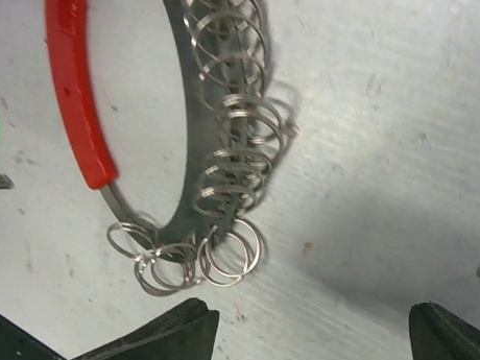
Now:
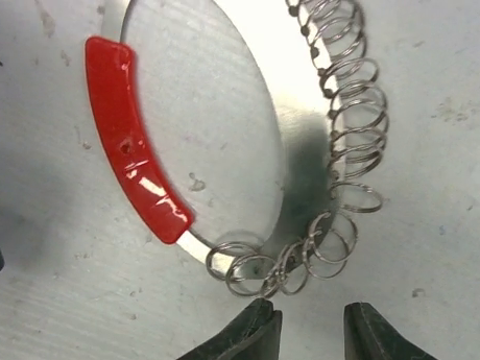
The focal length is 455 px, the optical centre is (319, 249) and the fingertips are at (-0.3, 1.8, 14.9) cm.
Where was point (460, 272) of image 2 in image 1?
out of view
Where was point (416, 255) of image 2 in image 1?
[476, 216]
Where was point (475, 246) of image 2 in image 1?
out of view
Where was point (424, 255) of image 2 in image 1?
out of view
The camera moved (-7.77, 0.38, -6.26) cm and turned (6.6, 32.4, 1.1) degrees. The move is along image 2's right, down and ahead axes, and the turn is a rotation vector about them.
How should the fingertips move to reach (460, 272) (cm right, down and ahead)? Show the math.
Same point in image 1: out of view, so can't triangulate
Depth by eye ≈ 21.0 cm
Right of the camera = (x - centre x) · depth / focal length = (460 - 319) · 21.0 / 455 = 6.5 cm
Down from the camera = (y - centre y) · depth / focal length = (272 - 249) · 21.0 / 455 = 1.1 cm
Offset = (right, down, depth) - fingertips = (6.5, 1.1, 21.0) - (-0.3, 1.8, 14.9) = (6.8, -0.7, 6.1) cm
Between the fingers? no
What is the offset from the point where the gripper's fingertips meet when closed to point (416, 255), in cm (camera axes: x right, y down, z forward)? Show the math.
Same point in image 1: (476, 216)
Lens distortion: small
Without the rotation = (476, 216) rotated by (-6.6, -32.4, -1.1) degrees = (210, 270)
Disparity in x = 210 - 416 = -206 px
Pixels from centre = 210 - 319 = -109 px
Depth = (focal length · move right - pixels from centre · move ahead) / disparity = (455 · (-7.77) - (-109) · (-6.26)) / (-206) = (-3535.35 - 682.34) / (-206) = -4217.69 / (-206) = 20.5 cm
Right of the camera = (x - centre x) · depth / focal length = (416 - 319) · 20.5 / 455 = 4.4 cm
Down from the camera = (y - centre y) · depth / focal length = (255 - 249) · 20.5 / 455 = 0.3 cm
Offset = (right, down, depth) - fingertips = (4.4, 0.3, 20.5) - (-0.3, 1.8, 14.9) = (4.7, -1.5, 5.6) cm
Between the fingers? no
